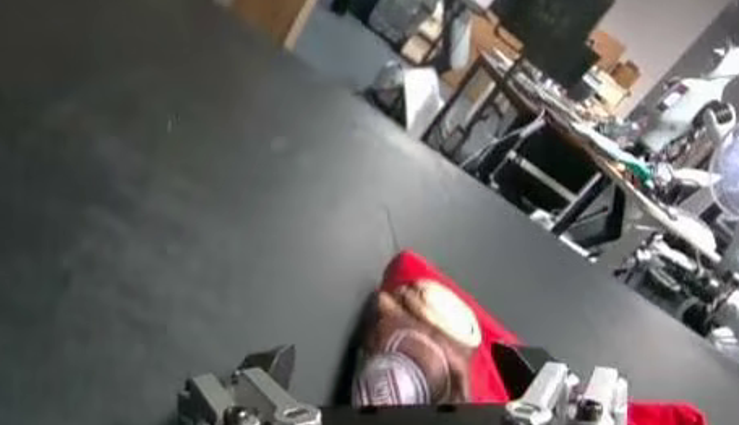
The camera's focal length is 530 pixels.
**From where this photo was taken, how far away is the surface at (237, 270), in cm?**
24.5cm.

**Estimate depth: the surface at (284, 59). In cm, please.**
Estimated at 53.2cm.

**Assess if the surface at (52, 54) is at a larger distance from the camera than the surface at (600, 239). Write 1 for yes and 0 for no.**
0

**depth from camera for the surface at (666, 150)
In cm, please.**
The depth is 270.0cm.

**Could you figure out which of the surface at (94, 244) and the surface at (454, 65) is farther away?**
Probably the surface at (454, 65).

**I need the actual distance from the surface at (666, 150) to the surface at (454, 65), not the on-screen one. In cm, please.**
Approximately 154.4cm.

